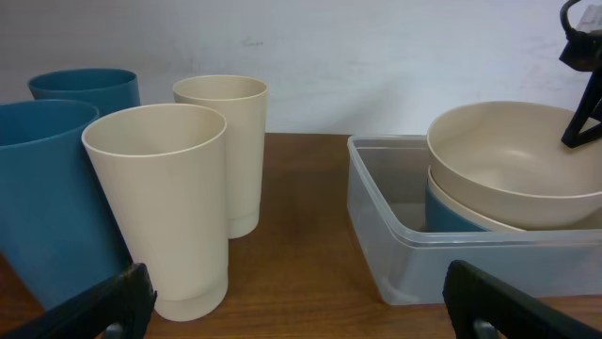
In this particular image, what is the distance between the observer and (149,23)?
51.6 centimetres

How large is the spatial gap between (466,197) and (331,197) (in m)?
0.19

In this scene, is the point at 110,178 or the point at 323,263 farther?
the point at 323,263

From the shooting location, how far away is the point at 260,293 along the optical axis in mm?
290

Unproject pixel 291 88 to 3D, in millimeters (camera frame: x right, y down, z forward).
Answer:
(-20, -159, 590)

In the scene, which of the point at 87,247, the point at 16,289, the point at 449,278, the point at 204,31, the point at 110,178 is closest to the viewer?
the point at 449,278

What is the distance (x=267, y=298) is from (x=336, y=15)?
0.47 m

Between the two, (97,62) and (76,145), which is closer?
(76,145)

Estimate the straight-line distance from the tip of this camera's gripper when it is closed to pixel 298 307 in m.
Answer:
0.20

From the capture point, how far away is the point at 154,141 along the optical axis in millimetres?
247

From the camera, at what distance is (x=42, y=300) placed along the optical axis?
24.2cm

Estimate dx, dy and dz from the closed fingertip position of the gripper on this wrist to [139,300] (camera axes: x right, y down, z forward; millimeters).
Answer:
(-46, 4, -8)

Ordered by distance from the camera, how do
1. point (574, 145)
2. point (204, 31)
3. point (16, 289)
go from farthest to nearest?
1. point (204, 31)
2. point (574, 145)
3. point (16, 289)

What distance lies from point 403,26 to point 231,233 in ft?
1.54

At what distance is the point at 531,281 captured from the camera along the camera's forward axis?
276 mm

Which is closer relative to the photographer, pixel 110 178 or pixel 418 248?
pixel 110 178

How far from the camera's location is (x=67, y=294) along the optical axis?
0.784 feet

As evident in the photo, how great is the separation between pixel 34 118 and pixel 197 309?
20.6 cm

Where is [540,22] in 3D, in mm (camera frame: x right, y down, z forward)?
(444, -275, 562)

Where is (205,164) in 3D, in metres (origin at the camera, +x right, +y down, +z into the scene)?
(-0.060, -0.004, 0.191)

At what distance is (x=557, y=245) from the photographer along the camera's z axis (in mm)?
243

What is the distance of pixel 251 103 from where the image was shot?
0.895ft

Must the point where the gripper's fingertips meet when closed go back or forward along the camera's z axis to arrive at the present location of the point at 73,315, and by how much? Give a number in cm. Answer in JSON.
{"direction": "back", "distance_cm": 3.2}

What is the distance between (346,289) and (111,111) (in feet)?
0.92

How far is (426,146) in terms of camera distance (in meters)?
0.40

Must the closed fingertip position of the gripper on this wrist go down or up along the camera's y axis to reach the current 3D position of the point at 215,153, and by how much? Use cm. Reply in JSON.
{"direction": "up", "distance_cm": 4.4}

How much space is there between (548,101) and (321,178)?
21.41 inches
